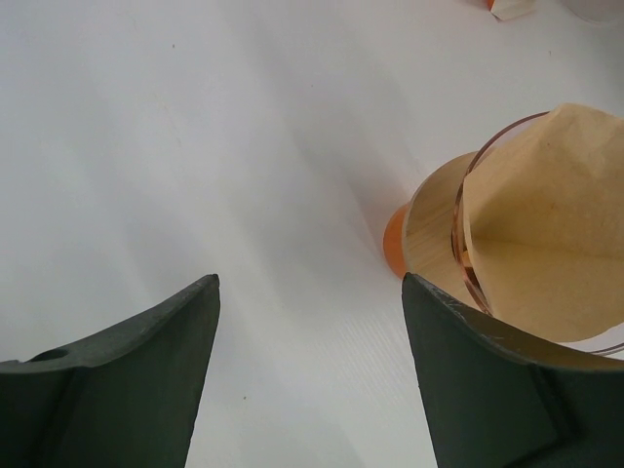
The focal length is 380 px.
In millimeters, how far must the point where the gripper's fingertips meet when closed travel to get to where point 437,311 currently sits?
56

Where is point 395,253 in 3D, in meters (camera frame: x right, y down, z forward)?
(0.075, 0.015, 0.356)

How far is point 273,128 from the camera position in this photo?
0.389 m

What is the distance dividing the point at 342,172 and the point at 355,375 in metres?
0.203

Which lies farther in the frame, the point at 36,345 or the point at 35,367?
the point at 36,345

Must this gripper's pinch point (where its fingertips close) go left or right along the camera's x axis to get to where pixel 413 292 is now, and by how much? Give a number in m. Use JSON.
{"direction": "right", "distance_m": 0.037}

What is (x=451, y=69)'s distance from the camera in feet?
1.312

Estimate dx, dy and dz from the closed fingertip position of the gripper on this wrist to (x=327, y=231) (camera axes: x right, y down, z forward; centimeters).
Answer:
(1.4, -2.3, 23.4)

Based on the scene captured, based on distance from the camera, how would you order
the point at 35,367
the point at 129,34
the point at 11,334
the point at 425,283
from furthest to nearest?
the point at 129,34 > the point at 11,334 > the point at 425,283 > the point at 35,367

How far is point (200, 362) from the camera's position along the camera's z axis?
0.410 feet

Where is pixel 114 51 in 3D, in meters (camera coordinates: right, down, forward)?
(-0.207, -0.192, 0.389)

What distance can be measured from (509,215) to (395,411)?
23.6 centimetres

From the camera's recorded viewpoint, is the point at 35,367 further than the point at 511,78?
No

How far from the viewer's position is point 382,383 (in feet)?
1.229

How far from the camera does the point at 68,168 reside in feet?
1.243

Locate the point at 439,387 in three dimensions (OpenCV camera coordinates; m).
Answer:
(0.035, 0.043, 0.107)

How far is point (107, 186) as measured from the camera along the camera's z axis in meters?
0.379

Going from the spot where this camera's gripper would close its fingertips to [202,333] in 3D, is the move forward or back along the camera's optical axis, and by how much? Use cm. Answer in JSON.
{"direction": "back", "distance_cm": 2.3}

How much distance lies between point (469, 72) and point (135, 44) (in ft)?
1.152

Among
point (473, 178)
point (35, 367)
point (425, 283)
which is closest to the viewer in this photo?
point (35, 367)

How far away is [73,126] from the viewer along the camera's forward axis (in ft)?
1.254

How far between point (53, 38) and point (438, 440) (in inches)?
19.31

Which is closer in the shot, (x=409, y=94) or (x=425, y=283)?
(x=425, y=283)

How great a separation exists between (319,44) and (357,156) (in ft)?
0.413

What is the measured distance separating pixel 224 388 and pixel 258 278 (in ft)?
0.366

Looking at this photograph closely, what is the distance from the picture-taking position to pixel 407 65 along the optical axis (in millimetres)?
399

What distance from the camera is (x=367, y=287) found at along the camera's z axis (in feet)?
1.249
